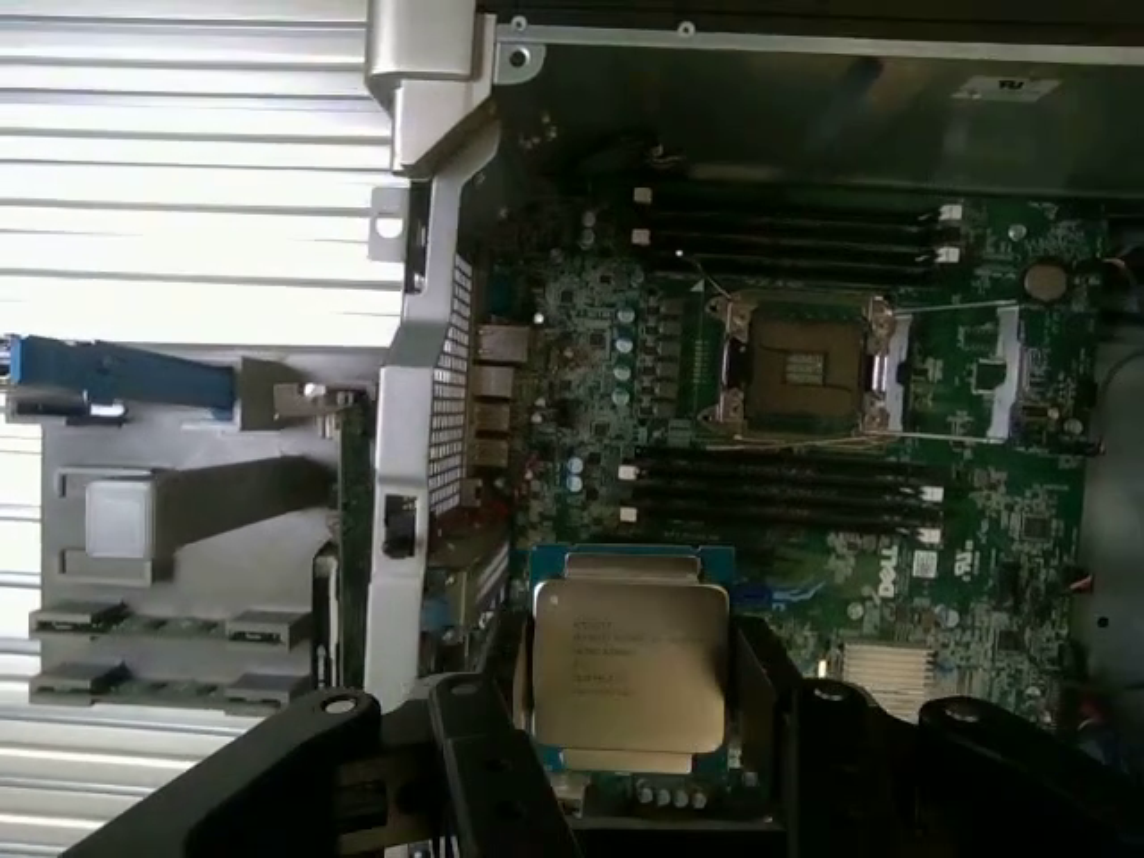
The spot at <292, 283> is 0.0 centimetres above the tabletop.
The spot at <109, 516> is 13.7 centimetres above the tabletop.
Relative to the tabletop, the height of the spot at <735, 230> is 1.7 centimetres.
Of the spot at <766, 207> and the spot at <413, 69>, the spot at <766, 207> is lower.
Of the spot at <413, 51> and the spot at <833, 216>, the spot at <833, 216> is lower.
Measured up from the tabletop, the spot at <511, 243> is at 1.5 centimetres.
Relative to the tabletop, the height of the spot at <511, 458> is 1.7 centimetres.
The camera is 37.5 centimetres above the tabletop.
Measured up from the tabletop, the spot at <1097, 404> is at 0.0 centimetres.
